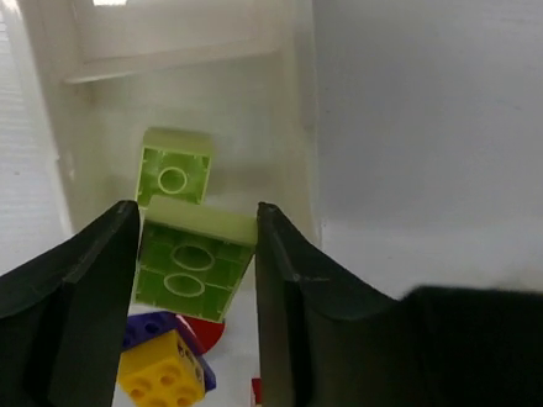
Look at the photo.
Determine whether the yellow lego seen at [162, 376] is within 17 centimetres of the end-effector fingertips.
yes
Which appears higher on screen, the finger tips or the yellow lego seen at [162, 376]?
the finger tips
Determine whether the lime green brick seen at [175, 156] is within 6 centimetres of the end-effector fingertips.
no
